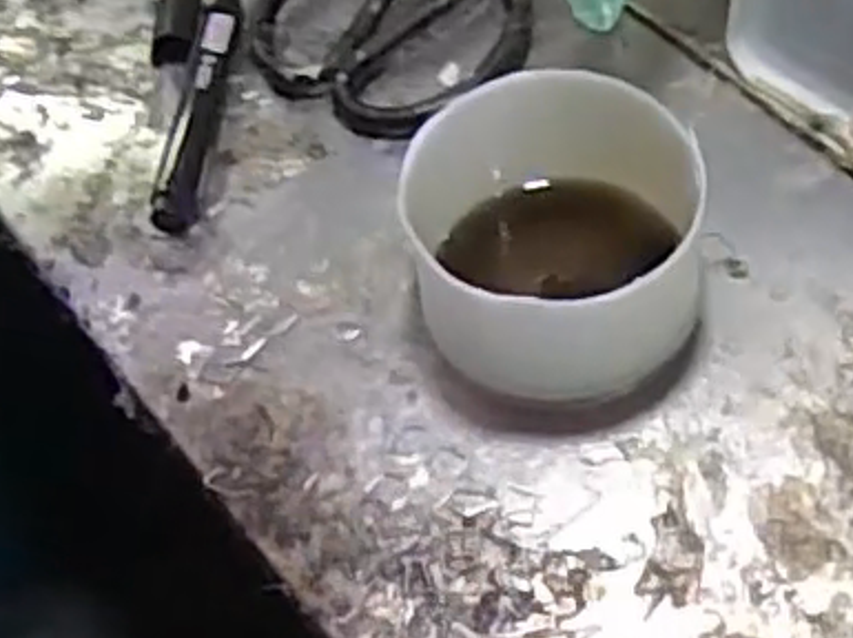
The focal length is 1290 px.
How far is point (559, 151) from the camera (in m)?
0.366
